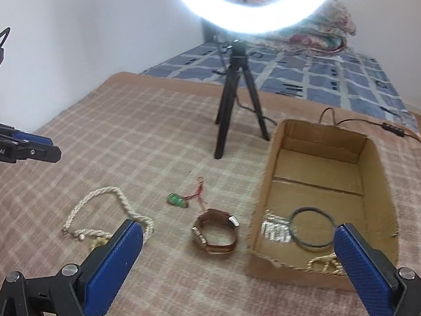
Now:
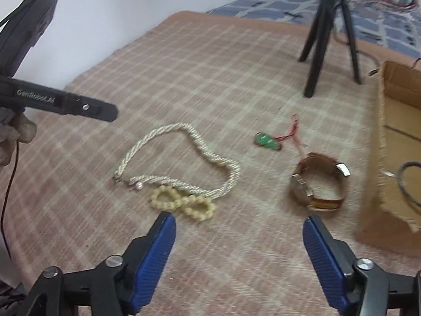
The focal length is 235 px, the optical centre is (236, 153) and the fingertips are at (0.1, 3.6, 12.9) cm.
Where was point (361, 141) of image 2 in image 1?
[256, 195]
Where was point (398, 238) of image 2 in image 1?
[275, 272]
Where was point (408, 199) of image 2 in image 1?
[296, 240]
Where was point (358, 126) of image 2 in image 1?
[257, 182]
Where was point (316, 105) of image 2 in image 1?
[222, 165]
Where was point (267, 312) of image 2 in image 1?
out of view
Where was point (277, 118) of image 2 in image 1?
[187, 180]
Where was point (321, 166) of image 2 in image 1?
[218, 218]
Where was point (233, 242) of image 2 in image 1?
[150, 278]
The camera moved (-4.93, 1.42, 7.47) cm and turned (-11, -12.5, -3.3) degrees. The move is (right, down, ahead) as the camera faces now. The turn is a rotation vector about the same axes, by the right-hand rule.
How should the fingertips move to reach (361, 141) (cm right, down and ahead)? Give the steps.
In image 1: (256, 195)
Lens distortion: too large to triangulate
Depth by eye ≈ 26.0 cm
Right of the camera ≈ 15.3 cm
Down from the camera ≈ -1.5 cm
From the fingertips = (right, down, depth) - fingertips = (15.3, -1.5, 26.0) - (0.1, 3.6, 12.9) = (15.2, -5.1, 13.1) cm
Would closing now pinch that exact spot? no
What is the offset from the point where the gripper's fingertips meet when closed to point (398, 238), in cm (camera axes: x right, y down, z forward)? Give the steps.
In image 1: (275, 272)
Lens distortion: too large to triangulate
Depth by eye ≈ 14.8 cm
Right of the camera ≈ 13.2 cm
Down from the camera ≈ 6.9 cm
From the fingertips = (right, down, depth) - fingertips = (13.2, 6.9, 14.8) - (0.1, 3.6, 12.9) = (13.1, 3.3, 1.9) cm
Would closing now pinch that exact spot? no
